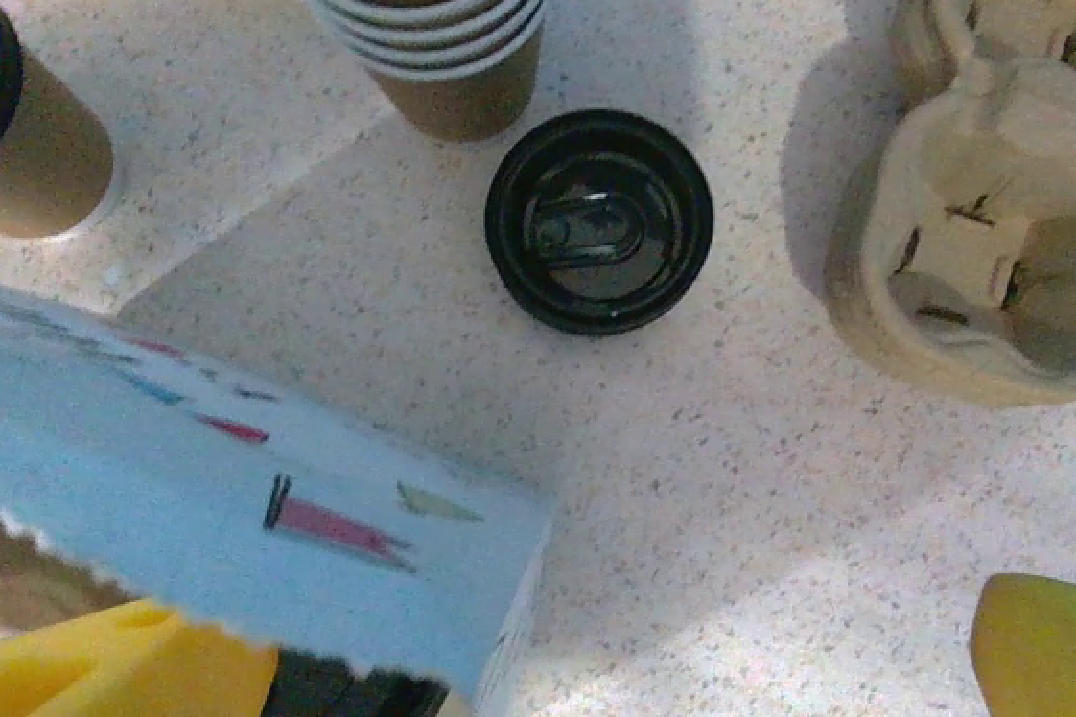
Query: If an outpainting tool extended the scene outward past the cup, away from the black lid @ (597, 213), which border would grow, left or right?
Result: left
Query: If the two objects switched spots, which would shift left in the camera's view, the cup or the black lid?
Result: the black lid
